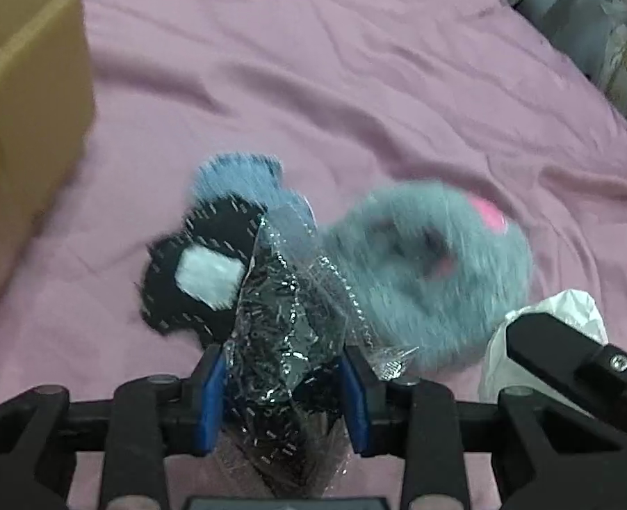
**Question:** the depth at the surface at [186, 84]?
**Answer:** 10.6 inches

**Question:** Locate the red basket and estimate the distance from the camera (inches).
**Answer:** Red basket not visible

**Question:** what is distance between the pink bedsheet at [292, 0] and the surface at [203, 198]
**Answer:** 8.1 inches

